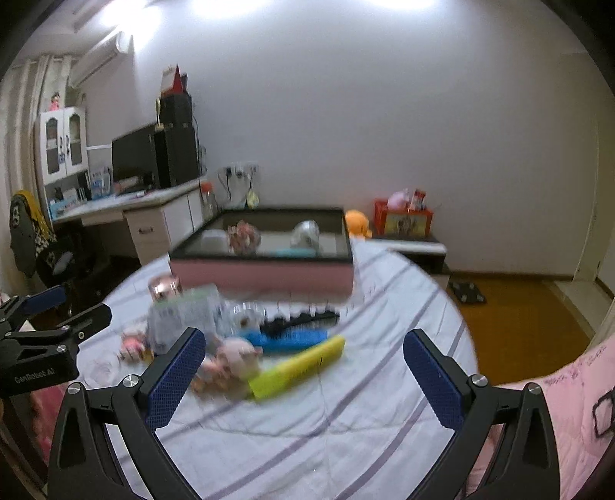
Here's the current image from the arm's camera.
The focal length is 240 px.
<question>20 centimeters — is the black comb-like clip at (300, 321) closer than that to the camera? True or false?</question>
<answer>false</answer>
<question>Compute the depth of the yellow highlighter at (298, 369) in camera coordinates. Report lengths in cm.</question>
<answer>19.8 centimeters</answer>
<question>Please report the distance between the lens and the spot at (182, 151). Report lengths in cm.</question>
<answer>114.8 centimeters</answer>
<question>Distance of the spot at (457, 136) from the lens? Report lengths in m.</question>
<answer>1.107 meters</answer>
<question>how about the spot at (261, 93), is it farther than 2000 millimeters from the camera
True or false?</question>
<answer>false</answer>
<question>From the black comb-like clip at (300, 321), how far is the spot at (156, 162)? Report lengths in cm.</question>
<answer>132.3 centimeters</answer>
